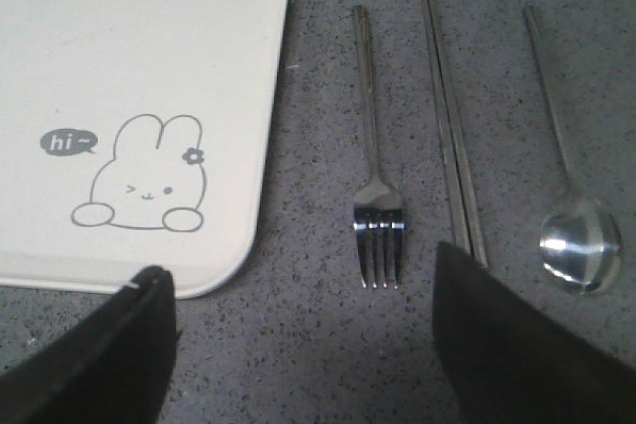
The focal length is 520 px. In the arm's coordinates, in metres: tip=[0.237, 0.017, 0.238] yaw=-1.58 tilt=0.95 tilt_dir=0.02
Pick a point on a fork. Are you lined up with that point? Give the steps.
Fork: at (377, 202)
Where the gripper would land, going straight down: (324, 400)
Offset right in the picture: about 0.030 m
Offset up in the picture: about 0.088 m
Picture right, in the arm's axes = (cos(yaw), sin(yaw)) = (cos(-1.58), sin(-1.58)) = (-0.009, -1.000)
Picture up, in the arm's axes = (-sin(yaw), cos(yaw)) = (1.000, -0.009)
Move = offset right * picture right + offset up * picture up = 0.030 * (-0.009, -1.000) + 0.088 * (1.000, -0.009) = (0.088, -0.031) m
New position = tip + move = (0.237, 0.017) + (0.088, -0.031) = (0.325, -0.014) m
Distance to move = sqrt(0.088^2 + (-0.031)^2) = 0.093 m
Lined up (within 0.02 m)? 0.093 >= 0.02, so no
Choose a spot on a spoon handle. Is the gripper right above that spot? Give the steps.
Spoon handle: at (545, 61)
Where the gripper would land, going straight down: (324, 400)
Offset right in the picture: about 0.136 m
Offset up in the picture: about 0.179 m
Picture right, in the arm's axes = (cos(yaw), sin(yaw)) = (cos(-1.58), sin(-1.58)) = (-0.009, -1.000)
Picture up, in the arm's axes = (-sin(yaw), cos(yaw)) = (1.000, -0.009)
Move = offset right * picture right + offset up * picture up = 0.136 * (-0.009, -1.000) + 0.179 * (1.000, -0.009) = (0.178, -0.138) m
New position = tip + move = (0.237, 0.017) + (0.178, -0.138) = (0.415, -0.121) m
Distance to move = sqrt(0.178^2 + (-0.138)^2) = 0.225 m
Lined up (within 0.02 m)? 0.225 >= 0.02, so no
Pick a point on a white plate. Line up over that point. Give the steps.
White plate: at (121, 39)
Where the gripper would land, going straight down: (324, 400)
Offset right in the picture: about -0.121 m
Offset up in the picture: about 0.209 m
Picture right, in the arm's axes = (cos(yaw), sin(yaw)) = (cos(-1.58), sin(-1.58)) = (-0.009, -1.000)
Picture up, in the arm's axes = (-sin(yaw), cos(yaw)) = (1.000, -0.009)
Move = offset right * picture right + offset up * picture up = -0.121 * (-0.009, -1.000) + 0.209 * (1.000, -0.009) = (0.210, 0.119) m
New position = tip + move = (0.237, 0.017) + (0.210, 0.119) = (0.447, 0.136) m
Distance to move = sqrt(0.210^2 + 0.119^2) = 0.241 m
Lined up before the move (within 0.02 m)? 0.241 >= 0.02, so no
